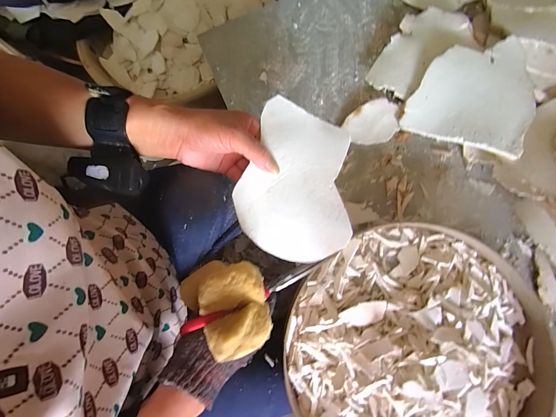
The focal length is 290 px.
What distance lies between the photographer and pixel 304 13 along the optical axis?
475 millimetres

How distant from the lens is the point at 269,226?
31.8 cm

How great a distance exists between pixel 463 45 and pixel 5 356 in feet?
1.877

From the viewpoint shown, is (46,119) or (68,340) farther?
(46,119)

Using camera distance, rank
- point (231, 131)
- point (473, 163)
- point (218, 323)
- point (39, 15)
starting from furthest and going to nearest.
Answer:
point (39, 15)
point (473, 163)
point (231, 131)
point (218, 323)

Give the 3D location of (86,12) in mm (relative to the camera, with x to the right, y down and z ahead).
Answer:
(-515, -526, 791)

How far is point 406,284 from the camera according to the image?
379mm

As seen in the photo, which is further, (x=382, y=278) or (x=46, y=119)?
(x=382, y=278)

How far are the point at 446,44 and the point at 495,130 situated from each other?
143mm

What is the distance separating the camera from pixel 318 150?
340 millimetres

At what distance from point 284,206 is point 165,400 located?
0.688 feet

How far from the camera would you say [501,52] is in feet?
1.341

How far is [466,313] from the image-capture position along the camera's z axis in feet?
1.164

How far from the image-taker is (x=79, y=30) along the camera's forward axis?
2.659 ft

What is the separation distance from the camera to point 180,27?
2.472ft

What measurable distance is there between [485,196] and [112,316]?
1.543 ft

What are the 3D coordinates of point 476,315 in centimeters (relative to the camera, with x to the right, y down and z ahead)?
(24.0, 12.9, 35.7)

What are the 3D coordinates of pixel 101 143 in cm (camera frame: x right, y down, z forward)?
(-17.4, -6.4, 29.0)

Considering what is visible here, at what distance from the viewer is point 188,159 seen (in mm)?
312

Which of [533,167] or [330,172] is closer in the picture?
[330,172]

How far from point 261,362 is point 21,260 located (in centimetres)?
34.4

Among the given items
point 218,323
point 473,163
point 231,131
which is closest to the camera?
point 218,323

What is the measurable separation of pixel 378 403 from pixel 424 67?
0.452 metres
